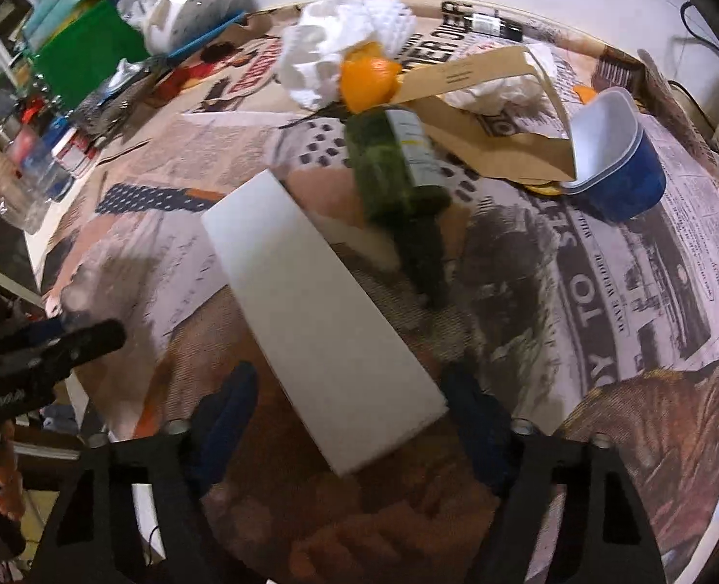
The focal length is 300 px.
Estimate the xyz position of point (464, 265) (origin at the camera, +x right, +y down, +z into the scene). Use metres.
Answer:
(0.052, -0.013, 0.141)

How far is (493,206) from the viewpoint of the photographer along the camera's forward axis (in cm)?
15.2

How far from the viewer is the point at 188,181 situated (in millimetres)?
199

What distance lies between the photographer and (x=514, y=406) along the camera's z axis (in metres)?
0.114

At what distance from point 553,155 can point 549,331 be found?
112 millimetres

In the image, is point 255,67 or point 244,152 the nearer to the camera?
point 244,152

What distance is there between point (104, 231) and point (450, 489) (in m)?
0.334

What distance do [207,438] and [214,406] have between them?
0.013 meters

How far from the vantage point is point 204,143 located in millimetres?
217

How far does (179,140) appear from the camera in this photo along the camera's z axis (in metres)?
0.229

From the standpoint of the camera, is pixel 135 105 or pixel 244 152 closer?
pixel 244 152

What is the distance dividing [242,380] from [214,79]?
38.4 cm

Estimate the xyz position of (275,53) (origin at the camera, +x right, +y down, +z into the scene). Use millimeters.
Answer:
(-102, -302, 276)

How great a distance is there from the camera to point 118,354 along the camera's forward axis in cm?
15.3

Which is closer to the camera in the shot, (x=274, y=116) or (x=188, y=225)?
(x=188, y=225)

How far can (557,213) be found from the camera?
5.72 inches

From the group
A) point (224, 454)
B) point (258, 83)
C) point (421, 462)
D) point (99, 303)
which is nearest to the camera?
point (224, 454)

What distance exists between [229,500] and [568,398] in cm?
17.5

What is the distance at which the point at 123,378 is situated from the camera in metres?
0.146

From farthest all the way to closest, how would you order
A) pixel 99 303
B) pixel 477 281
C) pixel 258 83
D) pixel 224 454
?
pixel 258 83
pixel 99 303
pixel 477 281
pixel 224 454

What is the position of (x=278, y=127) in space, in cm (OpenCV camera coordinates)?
(-6.3, -13.1, 20.5)

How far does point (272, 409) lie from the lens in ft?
0.416

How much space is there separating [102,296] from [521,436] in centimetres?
27.4
